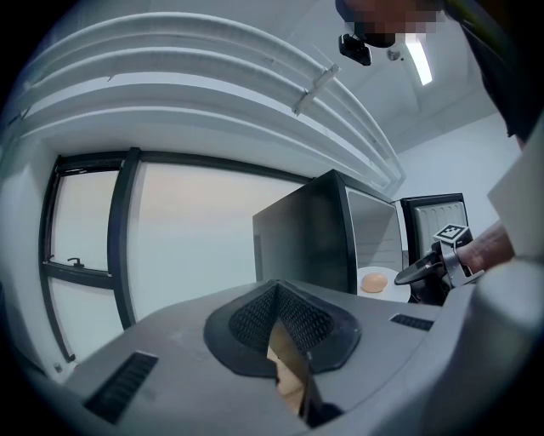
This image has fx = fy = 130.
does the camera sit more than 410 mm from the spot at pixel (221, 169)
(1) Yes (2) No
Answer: (1)
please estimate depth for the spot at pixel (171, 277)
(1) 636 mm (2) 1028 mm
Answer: (1)
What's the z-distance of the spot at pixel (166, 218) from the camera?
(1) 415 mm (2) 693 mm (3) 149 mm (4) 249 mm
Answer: (2)
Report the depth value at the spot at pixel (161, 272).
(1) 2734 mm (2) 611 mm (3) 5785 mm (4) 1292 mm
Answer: (2)
